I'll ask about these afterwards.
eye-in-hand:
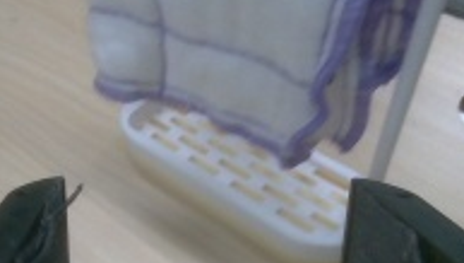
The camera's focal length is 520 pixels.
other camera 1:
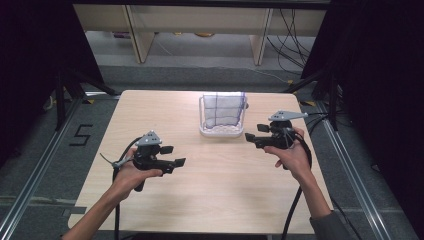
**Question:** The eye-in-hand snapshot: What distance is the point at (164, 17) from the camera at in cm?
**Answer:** 22.0 cm.

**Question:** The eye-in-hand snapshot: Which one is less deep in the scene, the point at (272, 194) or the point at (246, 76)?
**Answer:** The point at (246, 76).

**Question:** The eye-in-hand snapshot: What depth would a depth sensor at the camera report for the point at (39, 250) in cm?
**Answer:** 7.5 cm.

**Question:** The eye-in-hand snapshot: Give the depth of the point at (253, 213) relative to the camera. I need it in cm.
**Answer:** 27.3 cm.

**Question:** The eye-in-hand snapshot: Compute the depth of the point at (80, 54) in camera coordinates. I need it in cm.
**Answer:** 41.3 cm.

